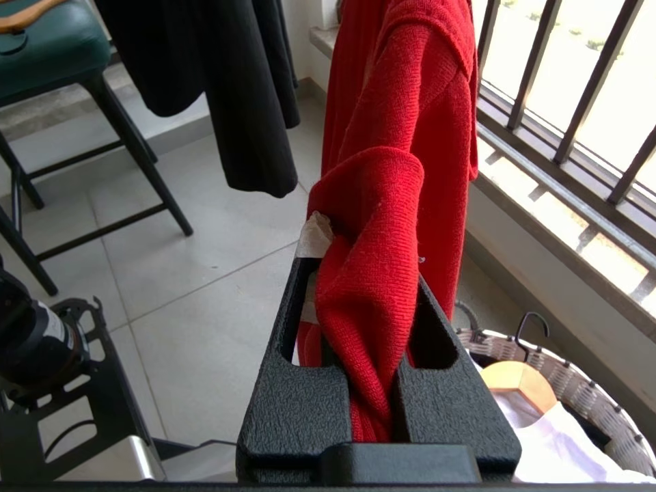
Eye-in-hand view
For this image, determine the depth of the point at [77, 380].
0.536 metres.
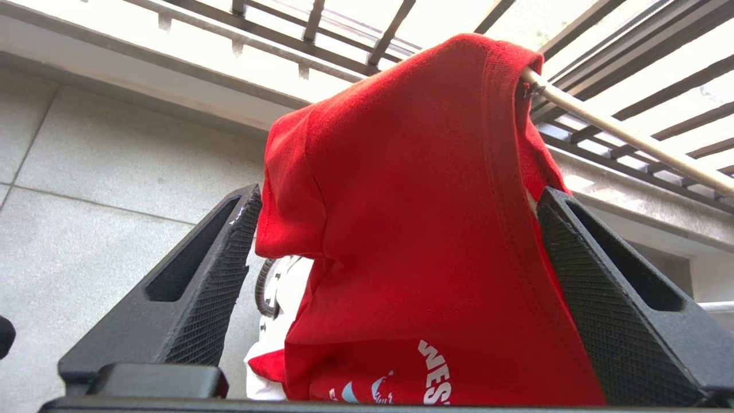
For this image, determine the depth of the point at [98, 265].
0.743 metres.
